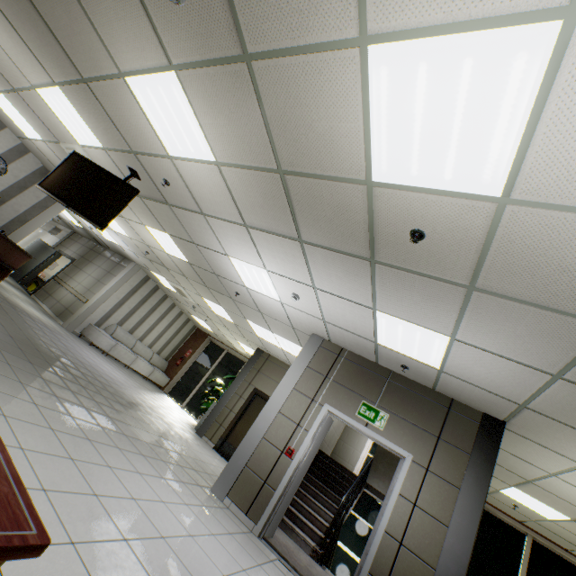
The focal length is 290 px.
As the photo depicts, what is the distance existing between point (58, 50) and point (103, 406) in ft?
17.1

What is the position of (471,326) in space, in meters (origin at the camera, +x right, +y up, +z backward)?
(2.02, -0.42, -3.18)

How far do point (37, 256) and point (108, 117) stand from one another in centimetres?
1296

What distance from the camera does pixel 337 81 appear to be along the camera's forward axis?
2057 mm

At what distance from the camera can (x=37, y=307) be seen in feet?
33.3

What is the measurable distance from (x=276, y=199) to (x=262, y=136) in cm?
76

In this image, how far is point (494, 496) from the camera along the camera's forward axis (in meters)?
7.54

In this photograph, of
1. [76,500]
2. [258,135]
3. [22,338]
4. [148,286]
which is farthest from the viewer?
[148,286]

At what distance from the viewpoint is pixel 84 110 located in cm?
449

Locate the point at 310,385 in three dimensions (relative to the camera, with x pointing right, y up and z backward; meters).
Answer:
(0.42, -1.85, -5.45)

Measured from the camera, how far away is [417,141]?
6.75 feet

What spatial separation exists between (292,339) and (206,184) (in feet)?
14.5

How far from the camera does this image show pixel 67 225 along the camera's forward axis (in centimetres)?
1417

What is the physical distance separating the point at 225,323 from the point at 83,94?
296 inches

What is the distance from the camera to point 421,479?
13.7 ft

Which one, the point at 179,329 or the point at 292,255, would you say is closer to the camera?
the point at 292,255

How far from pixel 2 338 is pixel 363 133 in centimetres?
586

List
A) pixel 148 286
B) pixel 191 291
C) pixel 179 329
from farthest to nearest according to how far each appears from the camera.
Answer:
pixel 179 329 > pixel 148 286 > pixel 191 291

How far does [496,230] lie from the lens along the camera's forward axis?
2.23 meters

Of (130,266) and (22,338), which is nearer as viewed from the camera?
(22,338)

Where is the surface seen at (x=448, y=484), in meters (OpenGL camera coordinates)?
(2.27, -2.78, -4.07)

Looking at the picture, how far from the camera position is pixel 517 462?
5141 mm

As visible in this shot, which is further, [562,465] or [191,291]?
[191,291]
